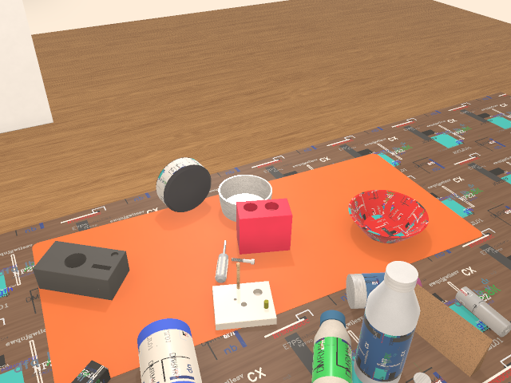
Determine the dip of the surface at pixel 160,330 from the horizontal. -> Approximately 6 deg.
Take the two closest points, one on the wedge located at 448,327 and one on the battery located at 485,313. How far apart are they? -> Approximately 5.4cm.
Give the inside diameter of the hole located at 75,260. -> Approximately 2.8cm.
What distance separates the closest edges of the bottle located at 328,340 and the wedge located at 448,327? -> Approximately 7.9cm.
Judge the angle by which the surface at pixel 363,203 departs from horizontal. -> Approximately 53 deg.
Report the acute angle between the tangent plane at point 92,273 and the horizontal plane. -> Approximately 1 deg.
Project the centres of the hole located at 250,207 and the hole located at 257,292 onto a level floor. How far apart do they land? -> Approximately 11.2cm.
